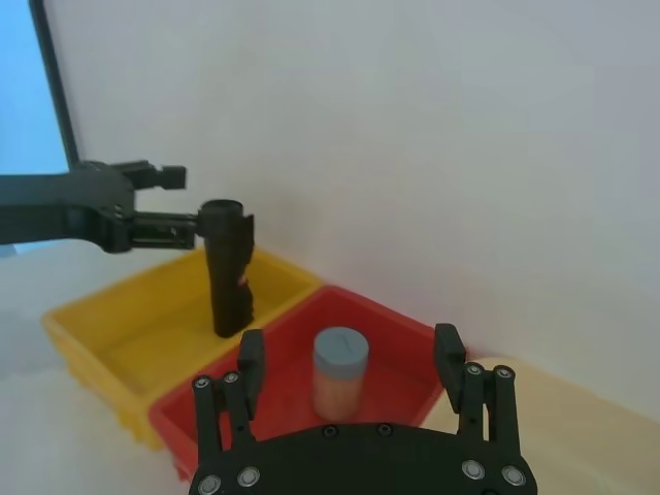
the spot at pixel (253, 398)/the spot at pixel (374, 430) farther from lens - The spot at pixel (253, 398).
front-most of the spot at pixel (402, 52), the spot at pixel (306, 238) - The spot at pixel (402, 52).
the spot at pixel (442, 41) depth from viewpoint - 0.327 meters.
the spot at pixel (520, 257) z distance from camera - 0.349 meters.
